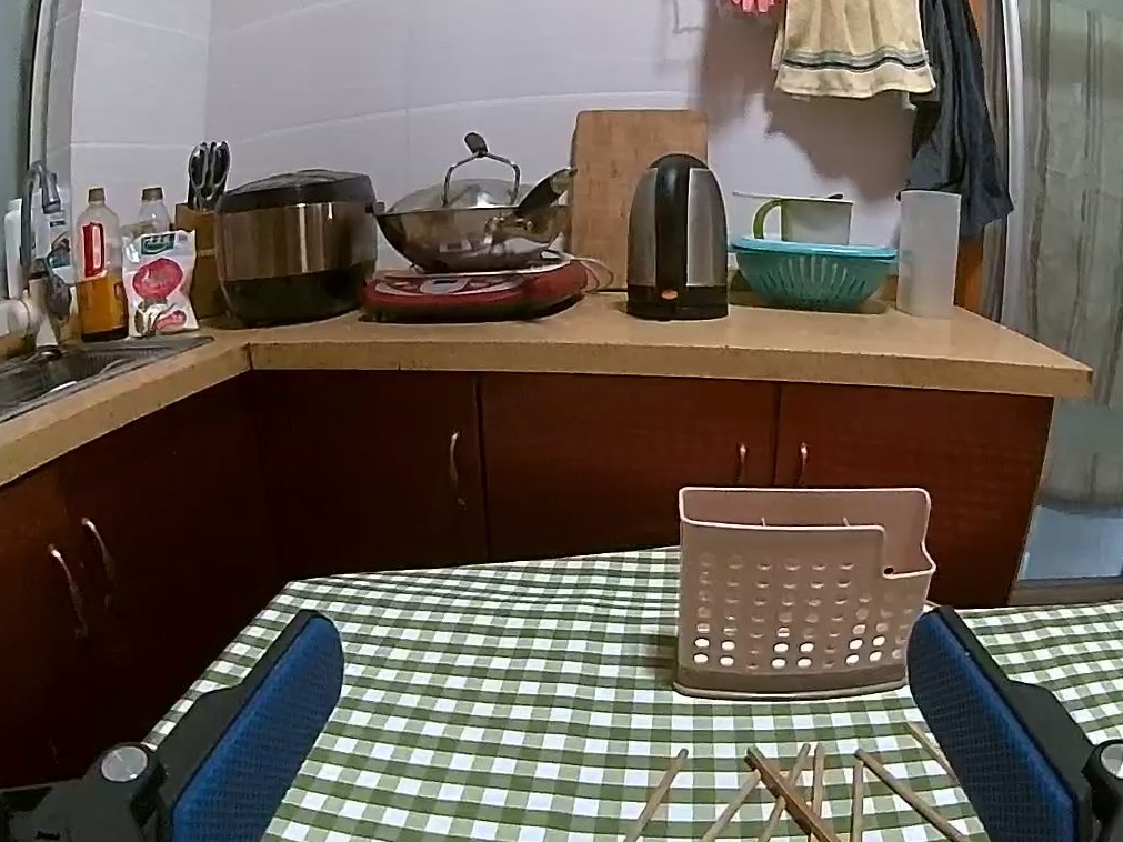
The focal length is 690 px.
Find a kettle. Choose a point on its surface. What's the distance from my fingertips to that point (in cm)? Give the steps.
Where the fingertips would meet: pixel (624, 604), depth ~ 13.1 cm
Kettle: pixel (679, 238), depth ~ 89.5 cm
Forward = object depth - fingertip depth = 89.5 - 13.1 = 76.4 cm
Right of the fingertips ~ 7.2 cm
Down from the fingertips ~ -28.6 cm
Distance = sqrt(forward**2 + right**2 + down**2) = sqrt(76.4**2 + 7.2**2 + (-28.6)**2) = 81.9 cm
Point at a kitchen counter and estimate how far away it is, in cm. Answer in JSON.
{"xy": [662, 354], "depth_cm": 78.0}
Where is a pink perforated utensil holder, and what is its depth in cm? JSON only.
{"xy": [801, 593], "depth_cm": 44.2}
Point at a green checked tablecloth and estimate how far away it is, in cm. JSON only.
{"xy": [429, 821], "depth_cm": 35.2}
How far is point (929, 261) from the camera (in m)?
1.028
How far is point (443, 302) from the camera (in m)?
0.911
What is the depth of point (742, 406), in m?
0.801
